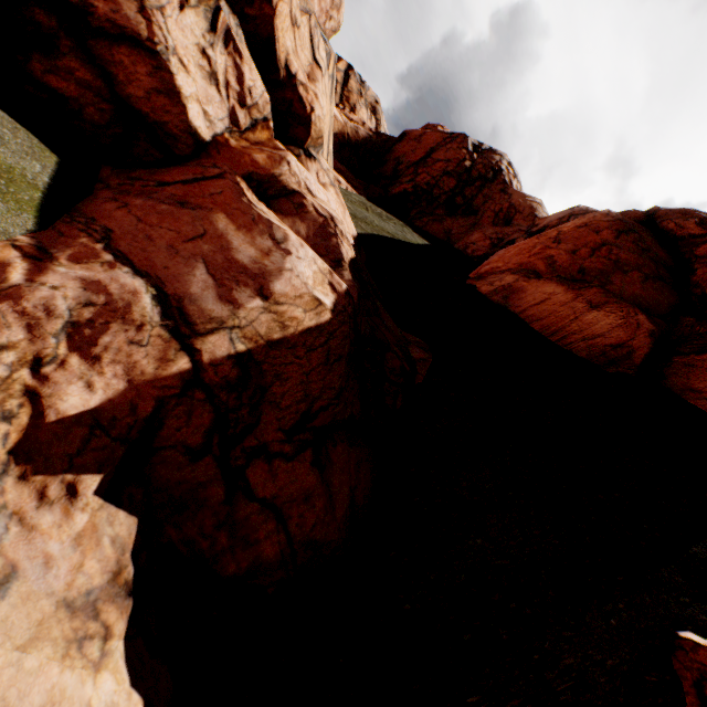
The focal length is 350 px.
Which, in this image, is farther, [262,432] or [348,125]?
[348,125]

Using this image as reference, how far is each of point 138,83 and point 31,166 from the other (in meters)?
2.89

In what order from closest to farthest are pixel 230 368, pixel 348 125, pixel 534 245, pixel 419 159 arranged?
1. pixel 230 368
2. pixel 534 245
3. pixel 348 125
4. pixel 419 159

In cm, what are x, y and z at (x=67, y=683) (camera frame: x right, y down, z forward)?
(-256, 295, 316)

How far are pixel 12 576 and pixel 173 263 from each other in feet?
15.2

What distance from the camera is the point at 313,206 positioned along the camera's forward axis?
9.12 metres

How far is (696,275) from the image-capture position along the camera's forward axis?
43.8 feet

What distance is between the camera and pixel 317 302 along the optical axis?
6.94 metres

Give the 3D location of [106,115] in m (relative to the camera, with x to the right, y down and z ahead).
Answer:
(-5.48, -5.29, 7.85)

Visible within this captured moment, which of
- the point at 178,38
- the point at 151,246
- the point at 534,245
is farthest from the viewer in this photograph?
the point at 534,245

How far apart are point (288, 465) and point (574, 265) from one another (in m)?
14.3

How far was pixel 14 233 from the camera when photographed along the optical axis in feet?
18.6

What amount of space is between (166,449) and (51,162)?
6.54 metres

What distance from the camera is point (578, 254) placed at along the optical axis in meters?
14.5

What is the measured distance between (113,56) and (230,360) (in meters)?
7.19

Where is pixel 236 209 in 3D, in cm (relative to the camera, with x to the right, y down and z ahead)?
(-242, -299, 733)

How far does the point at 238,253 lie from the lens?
6.62m

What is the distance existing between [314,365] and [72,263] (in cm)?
413

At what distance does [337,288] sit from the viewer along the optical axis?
25.4 ft

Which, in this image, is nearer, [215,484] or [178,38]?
[215,484]

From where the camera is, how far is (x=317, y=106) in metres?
12.5

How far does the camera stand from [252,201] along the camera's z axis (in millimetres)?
8148
